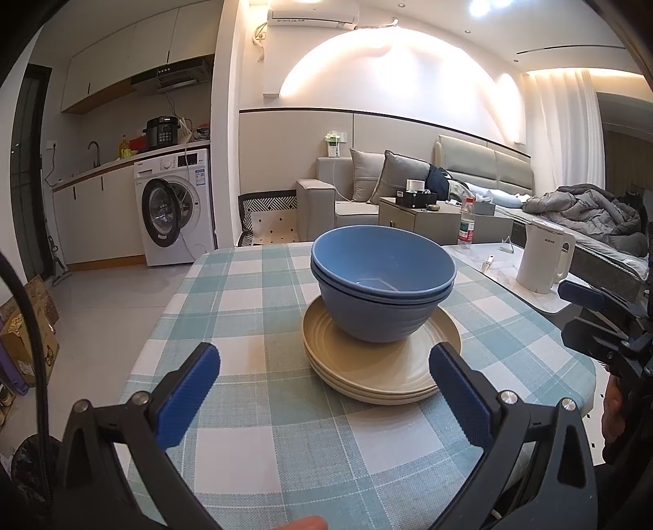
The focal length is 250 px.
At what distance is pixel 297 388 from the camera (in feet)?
0.82

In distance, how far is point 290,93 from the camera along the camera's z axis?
1829 millimetres

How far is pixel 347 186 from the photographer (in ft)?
6.83

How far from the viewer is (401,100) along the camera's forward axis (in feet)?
6.52

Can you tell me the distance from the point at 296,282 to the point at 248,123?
2010mm

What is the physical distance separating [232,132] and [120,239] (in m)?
1.29

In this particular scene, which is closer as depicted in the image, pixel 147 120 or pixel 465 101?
pixel 147 120

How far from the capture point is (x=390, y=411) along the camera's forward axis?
0.22m

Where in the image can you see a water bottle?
(467, 222)

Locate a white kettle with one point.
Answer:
(545,260)

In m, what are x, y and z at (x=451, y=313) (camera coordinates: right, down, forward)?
(0.215, 0.072, 0.381)

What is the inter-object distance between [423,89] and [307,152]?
1.45 meters

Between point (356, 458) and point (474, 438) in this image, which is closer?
point (474, 438)

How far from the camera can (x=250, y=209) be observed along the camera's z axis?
2.16 m

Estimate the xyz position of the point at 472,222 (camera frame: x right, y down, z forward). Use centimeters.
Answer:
(64.0, -21.0, 93.2)

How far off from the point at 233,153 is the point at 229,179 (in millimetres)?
321

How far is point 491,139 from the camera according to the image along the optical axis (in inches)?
89.57

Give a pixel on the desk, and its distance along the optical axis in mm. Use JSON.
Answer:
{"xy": [260, 431], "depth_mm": 195}

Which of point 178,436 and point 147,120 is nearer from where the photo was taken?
point 178,436

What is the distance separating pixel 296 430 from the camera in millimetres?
199
